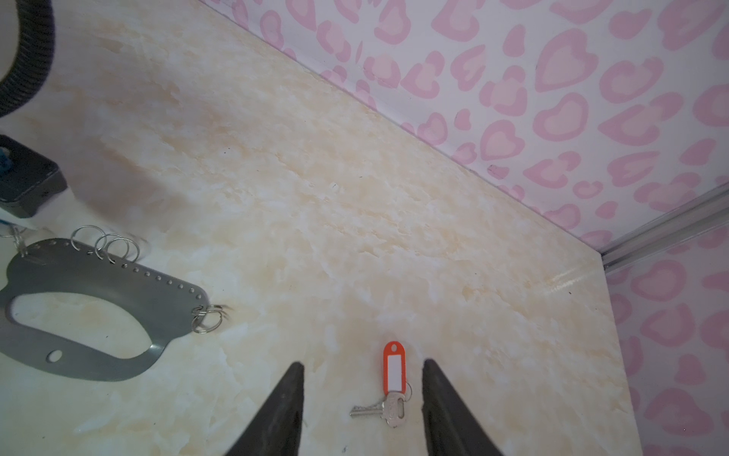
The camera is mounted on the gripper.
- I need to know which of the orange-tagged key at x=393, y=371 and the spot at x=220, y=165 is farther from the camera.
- the spot at x=220, y=165
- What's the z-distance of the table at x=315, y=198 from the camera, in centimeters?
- 33.7 centimeters
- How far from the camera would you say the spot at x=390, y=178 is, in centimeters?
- 40.3 centimeters
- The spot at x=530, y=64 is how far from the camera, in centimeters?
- 38.2 centimeters
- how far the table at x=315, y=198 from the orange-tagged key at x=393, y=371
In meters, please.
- 0.210 meters
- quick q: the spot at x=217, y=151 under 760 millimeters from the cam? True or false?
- true
